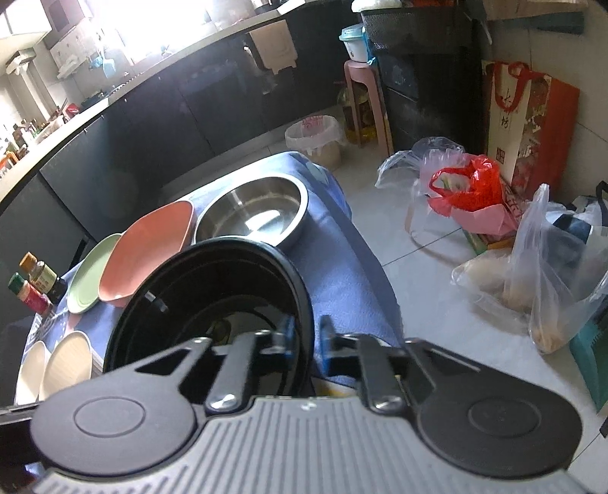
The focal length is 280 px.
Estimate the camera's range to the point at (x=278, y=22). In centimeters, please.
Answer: 102 centimeters.
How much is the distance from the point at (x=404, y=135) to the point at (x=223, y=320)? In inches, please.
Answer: 38 inches.
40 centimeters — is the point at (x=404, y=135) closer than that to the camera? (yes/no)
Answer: No.
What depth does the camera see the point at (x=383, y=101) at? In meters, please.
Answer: 0.94 meters.
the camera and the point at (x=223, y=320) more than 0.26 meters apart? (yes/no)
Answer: No.
